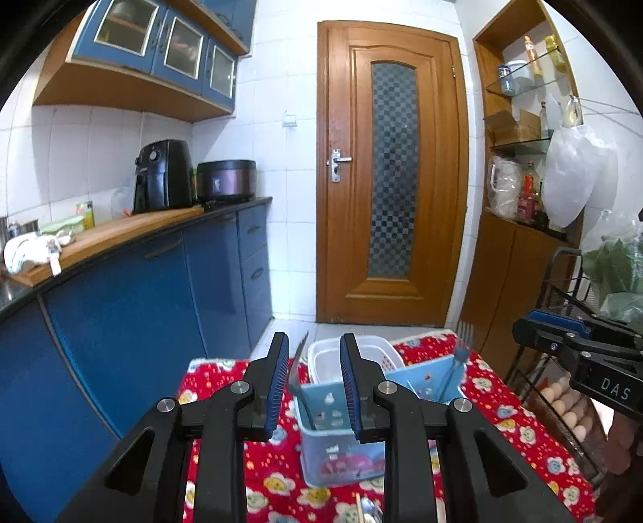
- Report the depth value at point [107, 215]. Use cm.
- ~73.4 cm
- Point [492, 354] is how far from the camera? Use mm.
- ~911 mm
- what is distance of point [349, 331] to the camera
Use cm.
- ~151.1 cm
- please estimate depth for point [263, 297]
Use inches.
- ~56.6 in
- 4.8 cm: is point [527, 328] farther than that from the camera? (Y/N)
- Y
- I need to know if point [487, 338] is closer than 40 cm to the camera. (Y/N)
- N
